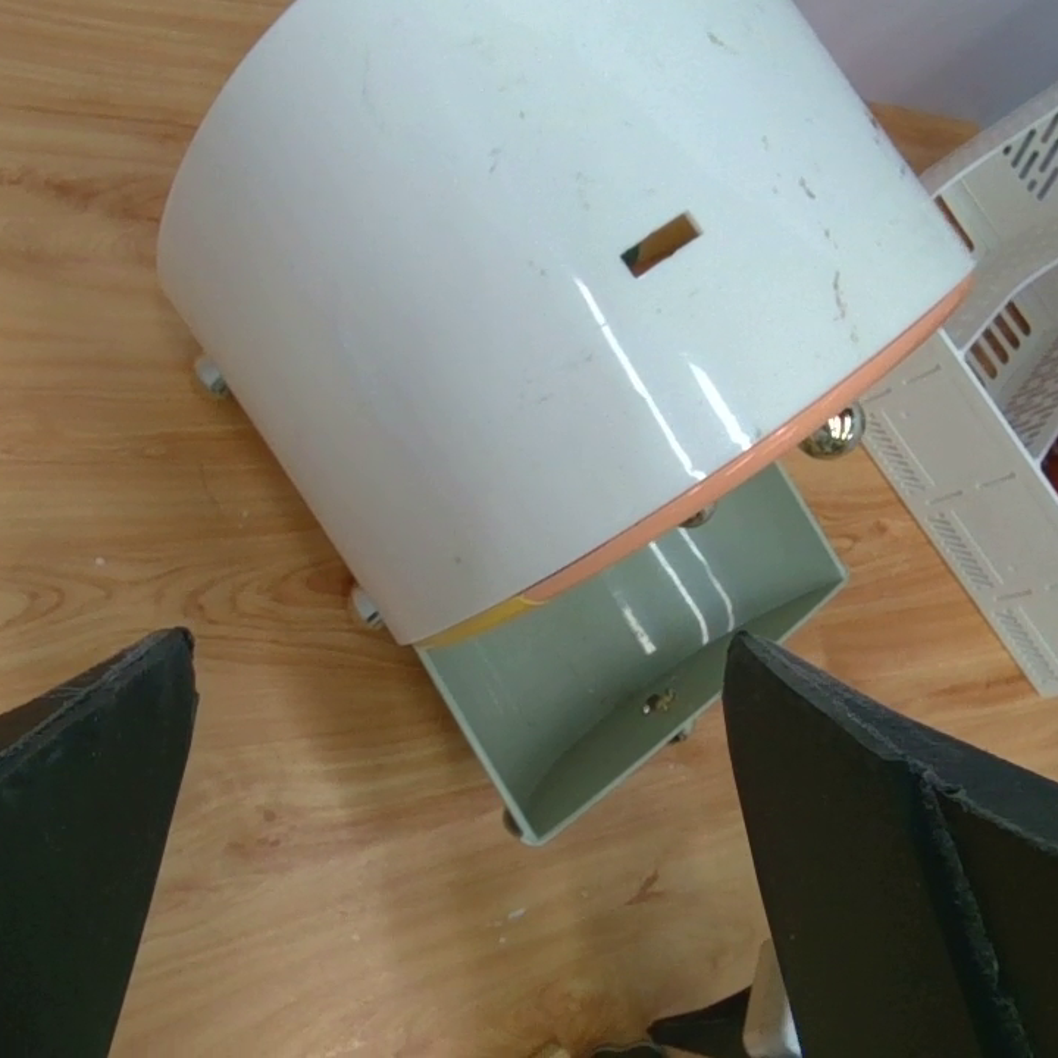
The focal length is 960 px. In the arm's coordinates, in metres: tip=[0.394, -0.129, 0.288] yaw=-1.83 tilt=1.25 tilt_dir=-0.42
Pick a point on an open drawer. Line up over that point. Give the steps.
Open drawer: at (637, 663)
Spot straight below the gripper: (162, 787)
Error right in the image ≈ 0.215 m
Error up in the image ≈ 0.066 m
Image right, in the arm's axes = (cos(yaw), sin(yaw)) = (cos(-1.83), sin(-1.83)) = (-0.256, -0.967)
Image up, in the arm's axes = (-sin(yaw), cos(yaw)) = (0.967, -0.256)
Move = error right · image right + error up · image up = 0.215 · (-0.256, -0.967) + 0.066 · (0.967, -0.256) = (0.009, -0.225) m
Target = tip + move = (0.394, -0.129) + (0.009, -0.225) = (0.403, -0.354) m
Length of the move = √(0.009² + (-0.225)²) = 0.225 m
Already lined up (within 0.02 m)? 0.225 ≥ 0.02, so no
